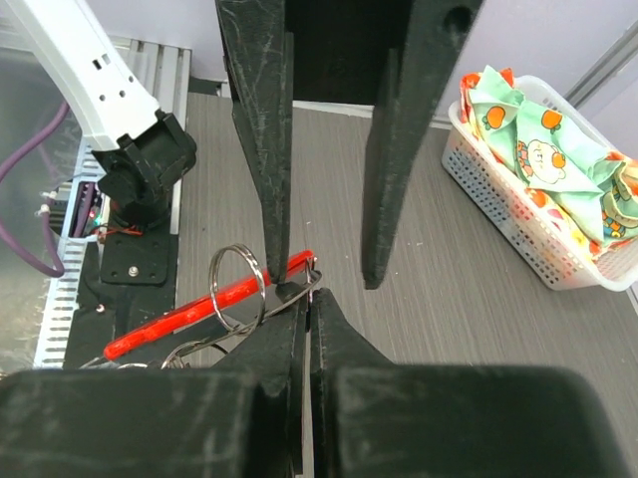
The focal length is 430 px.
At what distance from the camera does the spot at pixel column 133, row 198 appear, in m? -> Its depth is about 0.431 m.
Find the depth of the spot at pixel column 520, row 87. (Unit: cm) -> 73.2 cm, roughly.
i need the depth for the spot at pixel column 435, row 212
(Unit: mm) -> I'd say 669 mm.
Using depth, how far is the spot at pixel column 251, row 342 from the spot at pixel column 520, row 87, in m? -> ~0.783 m
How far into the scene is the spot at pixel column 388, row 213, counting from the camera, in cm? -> Close to 13.1 cm.
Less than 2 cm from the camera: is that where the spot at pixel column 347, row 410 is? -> no
